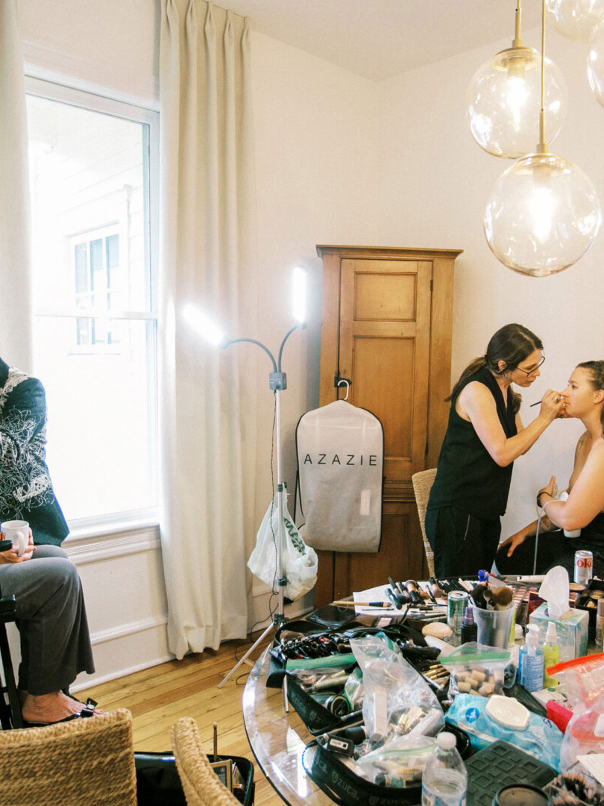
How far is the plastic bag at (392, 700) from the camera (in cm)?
118.1
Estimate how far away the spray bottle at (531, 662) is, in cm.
132.8
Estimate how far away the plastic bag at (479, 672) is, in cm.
133.0
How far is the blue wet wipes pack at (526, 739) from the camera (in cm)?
113.8
